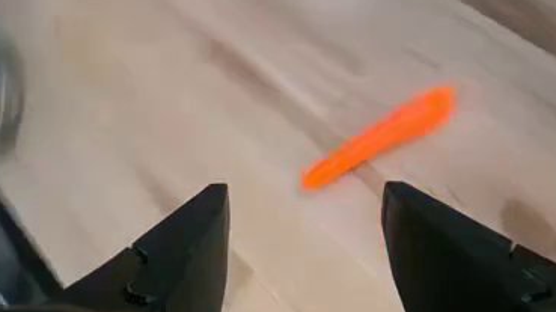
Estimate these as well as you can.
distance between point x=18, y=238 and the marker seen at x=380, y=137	316 mm.
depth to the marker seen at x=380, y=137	241 mm.
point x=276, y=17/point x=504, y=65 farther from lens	Point x=276, y=17.
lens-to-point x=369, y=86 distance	244 mm.
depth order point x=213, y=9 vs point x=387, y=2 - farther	Point x=213, y=9.
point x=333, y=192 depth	259 mm.
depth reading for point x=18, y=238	399 mm.
